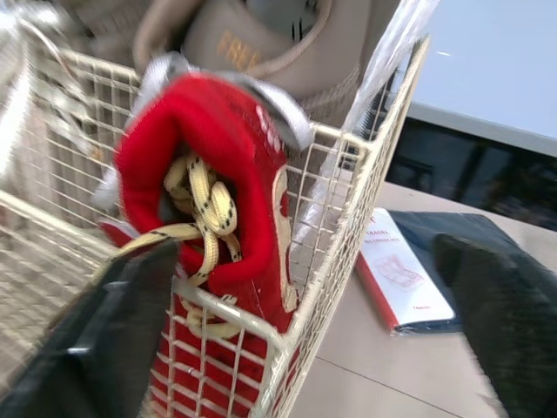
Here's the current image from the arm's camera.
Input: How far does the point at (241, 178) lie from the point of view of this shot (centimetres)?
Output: Close to 9.6 centimetres.
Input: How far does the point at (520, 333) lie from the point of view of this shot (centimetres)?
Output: Close to 6.5 centimetres.
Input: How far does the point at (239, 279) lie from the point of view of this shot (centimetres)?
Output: Close to 9.9 centimetres.
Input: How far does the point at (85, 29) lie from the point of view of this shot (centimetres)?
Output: Close to 16.3 centimetres.
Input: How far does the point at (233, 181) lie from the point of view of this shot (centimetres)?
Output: Close to 9.9 centimetres.
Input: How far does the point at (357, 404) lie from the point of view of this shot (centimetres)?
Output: Close to 23.5 centimetres.
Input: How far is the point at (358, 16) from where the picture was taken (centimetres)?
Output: 11.8 centimetres.
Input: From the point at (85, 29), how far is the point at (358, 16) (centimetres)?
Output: The distance is about 13.2 centimetres.
